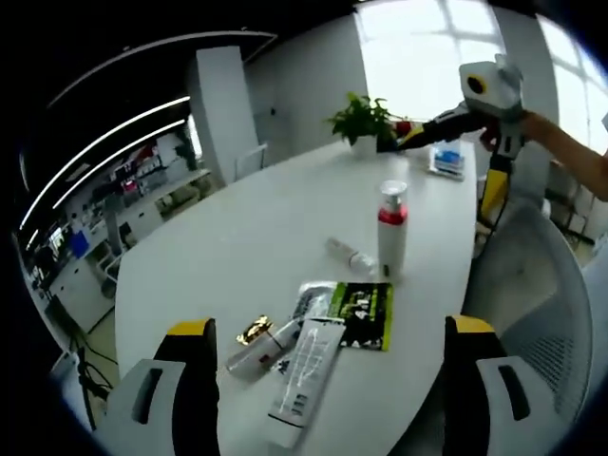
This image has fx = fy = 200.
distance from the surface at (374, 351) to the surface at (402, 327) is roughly 5.3 cm
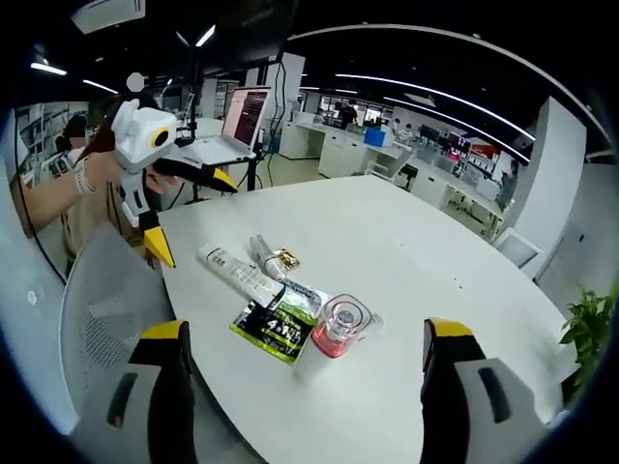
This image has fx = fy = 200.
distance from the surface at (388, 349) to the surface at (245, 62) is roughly 78.9 cm
